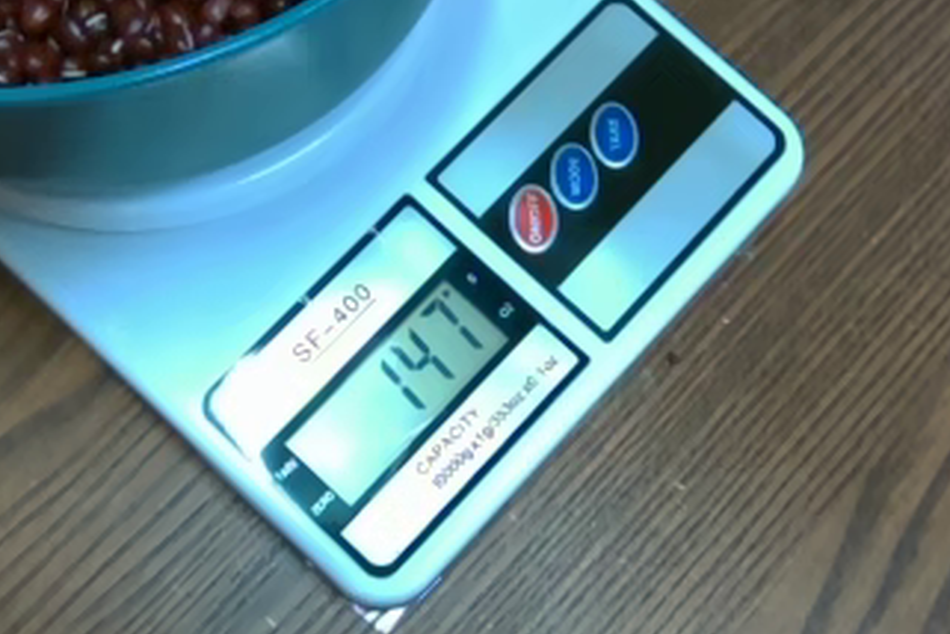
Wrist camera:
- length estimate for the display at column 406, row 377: 0.051 m
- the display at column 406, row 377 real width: 0.021 m
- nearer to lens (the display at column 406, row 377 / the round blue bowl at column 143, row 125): the round blue bowl
